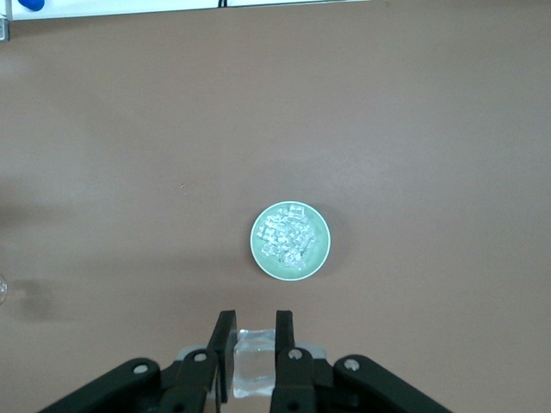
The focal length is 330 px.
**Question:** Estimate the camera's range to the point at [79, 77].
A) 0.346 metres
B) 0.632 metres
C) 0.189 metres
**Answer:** B)

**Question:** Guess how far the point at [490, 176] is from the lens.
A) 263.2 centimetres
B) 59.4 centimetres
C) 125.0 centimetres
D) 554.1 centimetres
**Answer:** B)

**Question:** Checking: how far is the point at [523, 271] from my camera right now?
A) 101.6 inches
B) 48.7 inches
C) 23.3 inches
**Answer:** C)

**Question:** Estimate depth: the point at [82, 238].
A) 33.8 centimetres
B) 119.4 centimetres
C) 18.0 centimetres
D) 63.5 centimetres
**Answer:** D)

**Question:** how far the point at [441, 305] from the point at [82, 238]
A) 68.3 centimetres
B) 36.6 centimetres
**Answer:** A)

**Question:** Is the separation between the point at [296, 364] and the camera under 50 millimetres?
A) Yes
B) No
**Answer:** B)

